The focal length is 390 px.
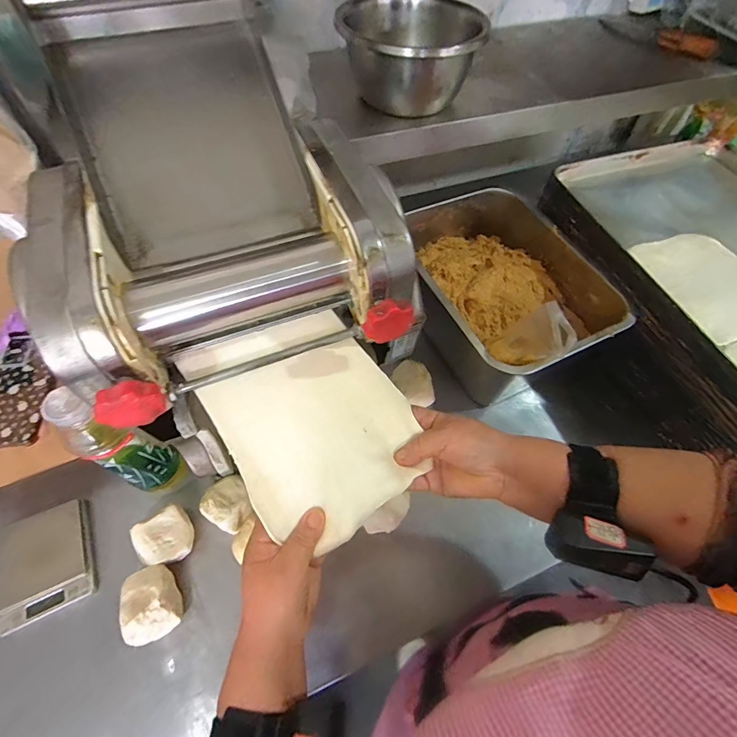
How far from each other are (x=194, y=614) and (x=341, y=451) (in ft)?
1.079

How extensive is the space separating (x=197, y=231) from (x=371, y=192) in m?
0.174

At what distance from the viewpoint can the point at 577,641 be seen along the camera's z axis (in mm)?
262

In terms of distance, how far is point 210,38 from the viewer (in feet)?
1.303

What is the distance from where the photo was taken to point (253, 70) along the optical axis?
0.398 metres

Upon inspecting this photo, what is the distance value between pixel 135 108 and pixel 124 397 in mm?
294

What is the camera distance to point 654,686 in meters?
0.211

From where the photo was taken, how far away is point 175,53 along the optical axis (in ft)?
1.294

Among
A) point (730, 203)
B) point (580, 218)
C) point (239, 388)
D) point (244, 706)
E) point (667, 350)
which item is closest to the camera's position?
point (244, 706)

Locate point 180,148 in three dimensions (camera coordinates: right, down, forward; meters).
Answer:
(-0.184, -0.217, 0.393)

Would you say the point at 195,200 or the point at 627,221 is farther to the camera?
the point at 627,221

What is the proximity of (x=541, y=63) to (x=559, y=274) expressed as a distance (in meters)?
0.361

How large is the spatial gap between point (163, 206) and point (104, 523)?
1.408 feet

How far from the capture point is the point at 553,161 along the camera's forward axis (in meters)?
1.038

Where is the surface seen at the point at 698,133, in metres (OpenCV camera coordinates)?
(0.767, -0.544, 0.880)

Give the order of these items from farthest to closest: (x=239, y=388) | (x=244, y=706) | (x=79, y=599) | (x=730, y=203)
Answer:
(x=730, y=203) → (x=79, y=599) → (x=239, y=388) → (x=244, y=706)

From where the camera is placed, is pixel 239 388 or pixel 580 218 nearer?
pixel 239 388

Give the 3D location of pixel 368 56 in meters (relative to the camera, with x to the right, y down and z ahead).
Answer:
(0.001, -0.381, 0.477)

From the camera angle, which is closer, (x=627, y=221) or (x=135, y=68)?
(x=135, y=68)

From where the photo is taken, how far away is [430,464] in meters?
0.365

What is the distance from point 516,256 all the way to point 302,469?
0.530 meters

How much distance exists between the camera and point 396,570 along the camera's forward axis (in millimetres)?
850

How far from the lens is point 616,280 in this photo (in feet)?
1.950
